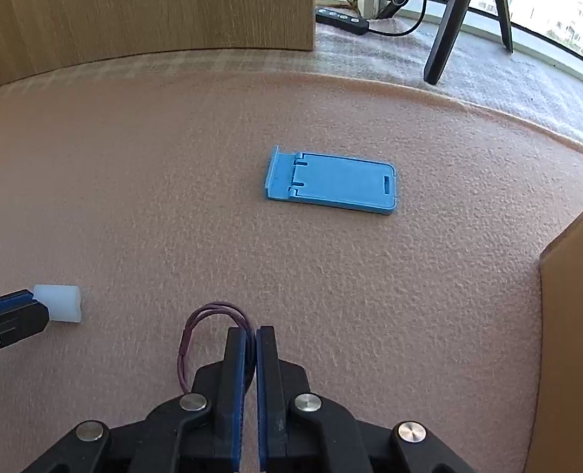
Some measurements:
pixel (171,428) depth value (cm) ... 6
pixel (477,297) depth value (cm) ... 16
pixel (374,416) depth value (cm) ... 13
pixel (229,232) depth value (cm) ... 18
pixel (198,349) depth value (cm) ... 15
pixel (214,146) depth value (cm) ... 22
